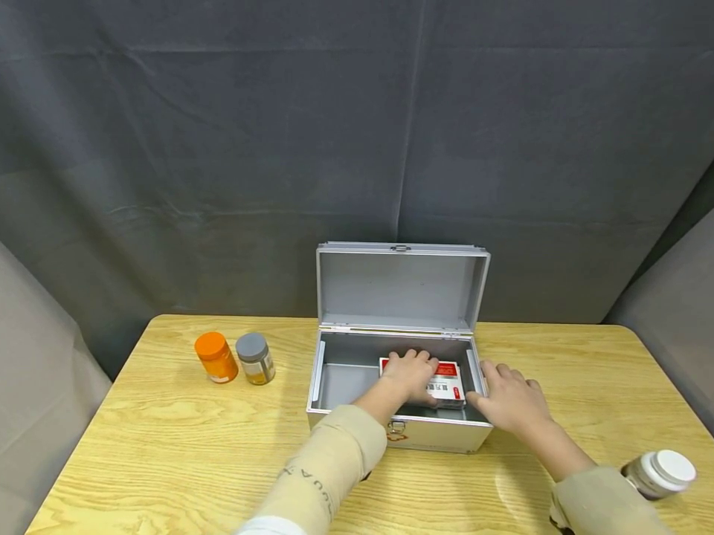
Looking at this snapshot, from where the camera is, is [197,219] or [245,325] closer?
[197,219]

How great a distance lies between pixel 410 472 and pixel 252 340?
32.6 centimetres

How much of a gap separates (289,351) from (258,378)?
95 mm

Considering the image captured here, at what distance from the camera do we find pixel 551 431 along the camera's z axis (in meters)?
0.44

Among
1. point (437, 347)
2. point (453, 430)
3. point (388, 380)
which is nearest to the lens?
point (388, 380)

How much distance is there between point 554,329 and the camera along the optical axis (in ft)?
2.49

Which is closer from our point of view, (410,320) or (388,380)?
(388,380)

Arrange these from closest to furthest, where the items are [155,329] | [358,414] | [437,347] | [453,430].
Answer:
[358,414] < [453,430] < [437,347] < [155,329]

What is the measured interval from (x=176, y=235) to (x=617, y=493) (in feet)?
2.29

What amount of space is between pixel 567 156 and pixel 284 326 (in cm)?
58.8

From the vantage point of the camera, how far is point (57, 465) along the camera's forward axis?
537 mm

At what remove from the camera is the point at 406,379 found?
1.665 ft

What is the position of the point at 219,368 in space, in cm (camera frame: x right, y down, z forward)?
(-24.1, 19.8, 62.2)

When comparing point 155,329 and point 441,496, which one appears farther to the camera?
point 155,329

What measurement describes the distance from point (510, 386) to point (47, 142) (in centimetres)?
73.8

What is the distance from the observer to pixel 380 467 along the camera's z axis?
551mm

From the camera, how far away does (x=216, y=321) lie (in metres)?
0.78

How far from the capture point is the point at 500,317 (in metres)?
0.76

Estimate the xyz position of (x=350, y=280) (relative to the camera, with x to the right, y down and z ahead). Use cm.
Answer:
(-1.1, 2.5, 60.3)

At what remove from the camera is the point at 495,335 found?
2.468ft

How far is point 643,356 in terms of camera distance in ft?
2.35

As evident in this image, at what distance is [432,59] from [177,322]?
2.347ft

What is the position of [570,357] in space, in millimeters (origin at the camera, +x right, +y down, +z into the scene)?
(393, 186, 709)
